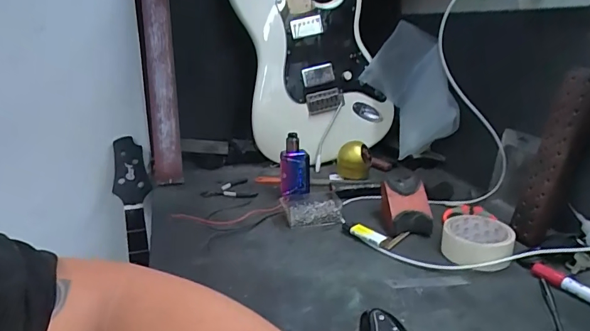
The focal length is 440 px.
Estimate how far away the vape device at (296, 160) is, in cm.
78.8
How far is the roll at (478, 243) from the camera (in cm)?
61.2
